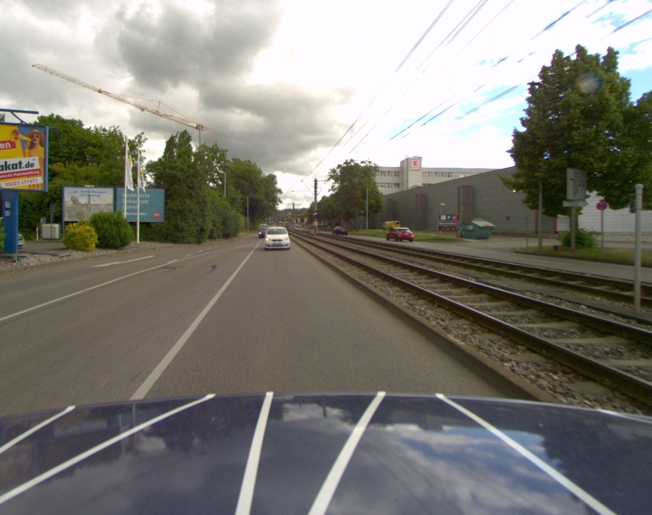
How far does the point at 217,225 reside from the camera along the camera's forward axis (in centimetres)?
3237

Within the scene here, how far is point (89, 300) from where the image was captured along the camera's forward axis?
7120 mm

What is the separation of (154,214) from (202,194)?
4.45 metres

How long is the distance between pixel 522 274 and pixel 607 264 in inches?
345

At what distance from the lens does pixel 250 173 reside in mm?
74126

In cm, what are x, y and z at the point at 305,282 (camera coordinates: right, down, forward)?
(-71, 73, 994)

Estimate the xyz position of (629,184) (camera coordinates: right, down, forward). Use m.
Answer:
(15.97, -4.08, 20.76)

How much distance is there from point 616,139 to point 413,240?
55.0 ft

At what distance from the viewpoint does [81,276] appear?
9945 mm

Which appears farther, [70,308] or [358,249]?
[358,249]

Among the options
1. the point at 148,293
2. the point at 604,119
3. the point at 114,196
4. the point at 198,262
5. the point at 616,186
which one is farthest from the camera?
the point at 114,196

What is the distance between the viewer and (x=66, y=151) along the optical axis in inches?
1457

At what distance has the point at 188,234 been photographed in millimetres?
24876

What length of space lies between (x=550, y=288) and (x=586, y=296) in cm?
94

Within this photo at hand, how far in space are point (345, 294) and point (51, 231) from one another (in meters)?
21.5

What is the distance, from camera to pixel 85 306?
6.48 m

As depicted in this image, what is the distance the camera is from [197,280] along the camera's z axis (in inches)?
392

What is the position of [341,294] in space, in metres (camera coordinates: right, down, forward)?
(0.27, 0.88, 8.38)

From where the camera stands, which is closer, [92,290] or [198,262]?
[92,290]

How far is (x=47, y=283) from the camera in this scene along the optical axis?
8621mm

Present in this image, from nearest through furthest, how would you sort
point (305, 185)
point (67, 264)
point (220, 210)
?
point (67, 264), point (220, 210), point (305, 185)

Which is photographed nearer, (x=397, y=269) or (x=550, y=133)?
(x=397, y=269)

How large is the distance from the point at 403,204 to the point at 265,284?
74.9m
